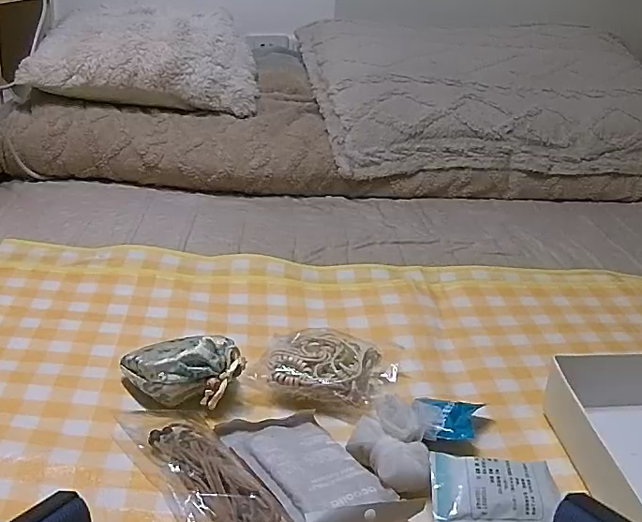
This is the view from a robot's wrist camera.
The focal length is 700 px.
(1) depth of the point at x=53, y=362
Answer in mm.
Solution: approximately 549mm
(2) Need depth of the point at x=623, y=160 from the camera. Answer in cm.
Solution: approximately 110.3cm
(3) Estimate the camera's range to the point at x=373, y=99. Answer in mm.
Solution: approximately 1078mm
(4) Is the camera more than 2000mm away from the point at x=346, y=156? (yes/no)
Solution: no
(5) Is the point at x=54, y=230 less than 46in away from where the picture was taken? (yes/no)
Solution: yes
